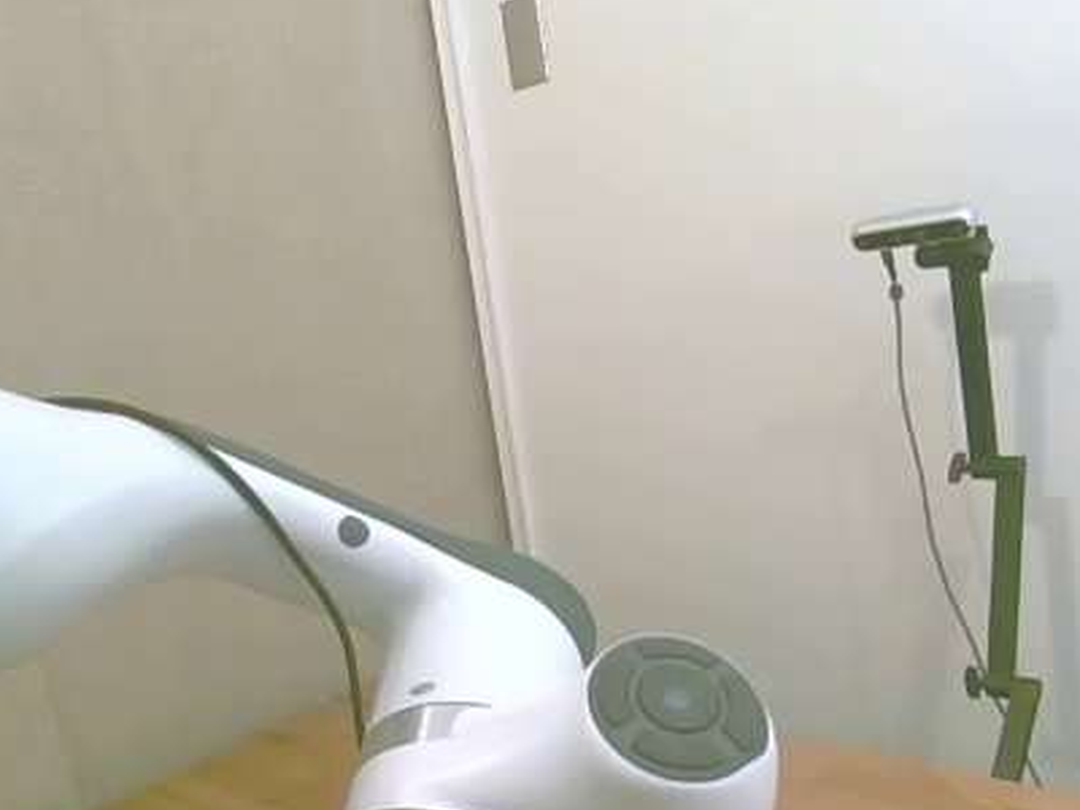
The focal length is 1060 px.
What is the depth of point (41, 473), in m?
0.35
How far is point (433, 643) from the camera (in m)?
0.47
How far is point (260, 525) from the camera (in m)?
0.45
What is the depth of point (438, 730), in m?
0.43
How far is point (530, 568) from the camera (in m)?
0.50
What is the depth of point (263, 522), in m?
0.45
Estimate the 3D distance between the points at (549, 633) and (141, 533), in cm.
18.0
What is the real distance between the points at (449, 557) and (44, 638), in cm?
17.8
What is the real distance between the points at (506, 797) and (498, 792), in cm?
0.4
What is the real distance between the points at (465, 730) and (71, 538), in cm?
16.2
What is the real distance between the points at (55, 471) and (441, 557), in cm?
17.5
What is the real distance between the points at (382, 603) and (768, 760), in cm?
19.2
